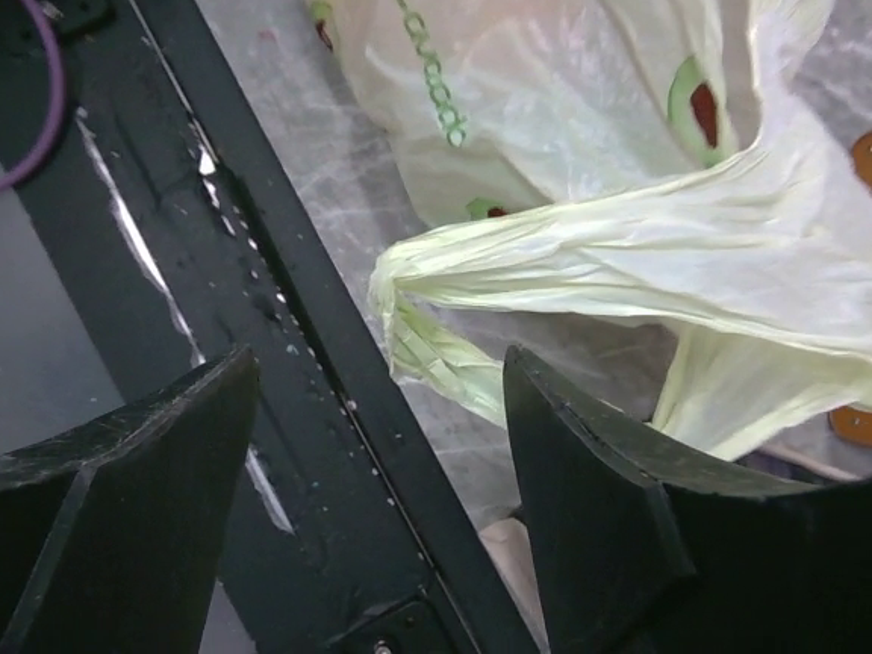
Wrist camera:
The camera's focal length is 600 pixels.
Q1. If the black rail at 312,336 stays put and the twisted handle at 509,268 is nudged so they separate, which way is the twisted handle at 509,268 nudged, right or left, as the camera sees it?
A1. Right.

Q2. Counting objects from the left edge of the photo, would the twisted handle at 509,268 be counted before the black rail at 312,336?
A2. No.

